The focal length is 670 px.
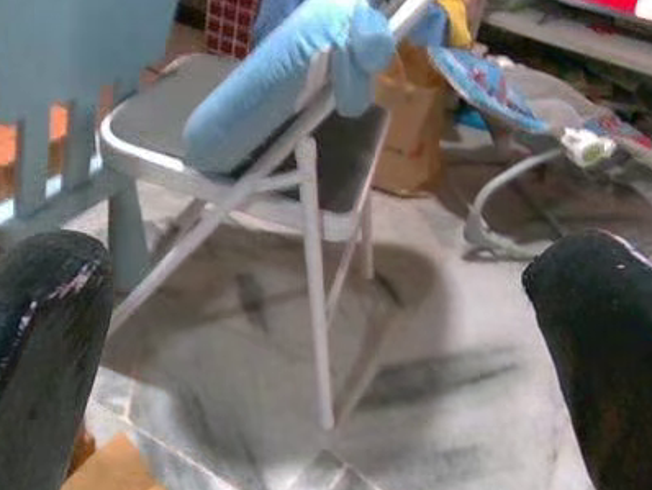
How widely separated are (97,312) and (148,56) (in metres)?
0.943

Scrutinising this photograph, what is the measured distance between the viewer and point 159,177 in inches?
33.78

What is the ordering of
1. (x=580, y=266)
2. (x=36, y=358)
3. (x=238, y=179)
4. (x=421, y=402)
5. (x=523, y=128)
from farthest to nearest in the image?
(x=523, y=128) → (x=421, y=402) → (x=238, y=179) → (x=580, y=266) → (x=36, y=358)

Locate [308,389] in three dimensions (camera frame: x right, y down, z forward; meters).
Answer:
(-0.030, 0.239, 1.106)

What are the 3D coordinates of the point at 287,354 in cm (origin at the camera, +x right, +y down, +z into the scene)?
(-6.9, 19.0, 115.4)

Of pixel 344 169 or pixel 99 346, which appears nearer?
pixel 99 346

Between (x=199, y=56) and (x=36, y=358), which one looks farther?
(x=199, y=56)

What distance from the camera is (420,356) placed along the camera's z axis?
3.987 feet

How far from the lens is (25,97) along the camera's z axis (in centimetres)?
76.5

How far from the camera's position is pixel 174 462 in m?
0.950

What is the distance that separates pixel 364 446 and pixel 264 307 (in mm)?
325

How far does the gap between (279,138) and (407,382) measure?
0.563 m

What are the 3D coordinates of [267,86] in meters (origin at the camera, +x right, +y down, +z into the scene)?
(-0.062, -0.169, 0.696)

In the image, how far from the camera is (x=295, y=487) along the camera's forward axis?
0.963 m

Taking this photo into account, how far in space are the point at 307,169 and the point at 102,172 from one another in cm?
38.5

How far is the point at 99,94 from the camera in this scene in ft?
2.921

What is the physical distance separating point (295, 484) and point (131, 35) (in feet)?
2.241

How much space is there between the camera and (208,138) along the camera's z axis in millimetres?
768

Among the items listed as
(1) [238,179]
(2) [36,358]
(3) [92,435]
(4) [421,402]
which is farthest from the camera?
(4) [421,402]

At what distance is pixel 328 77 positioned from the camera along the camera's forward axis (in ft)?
2.299

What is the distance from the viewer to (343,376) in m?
1.146

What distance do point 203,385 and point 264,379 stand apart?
0.102 metres
